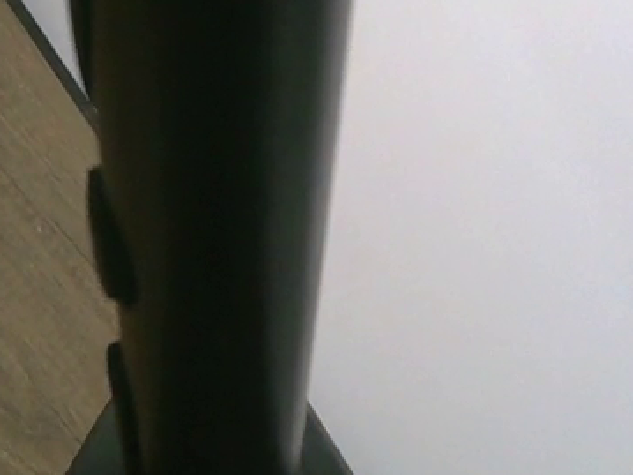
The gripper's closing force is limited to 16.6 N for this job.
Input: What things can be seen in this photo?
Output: dark rounded object, pale surface, brown wood-look surface
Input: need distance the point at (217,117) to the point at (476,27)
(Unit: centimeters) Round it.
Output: around 41 cm
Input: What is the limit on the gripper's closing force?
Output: 16.6 N
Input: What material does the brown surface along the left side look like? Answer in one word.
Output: wood
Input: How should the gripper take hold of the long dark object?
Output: gently, across its narrow sides
